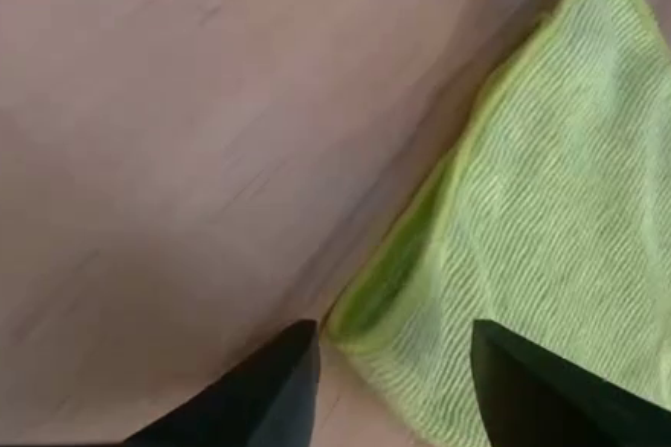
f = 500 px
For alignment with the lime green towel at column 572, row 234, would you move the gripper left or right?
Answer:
Right.
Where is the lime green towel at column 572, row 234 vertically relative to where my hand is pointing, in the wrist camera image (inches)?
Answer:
Up by 0.4 inches.
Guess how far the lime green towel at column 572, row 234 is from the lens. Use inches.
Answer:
5.8 inches.
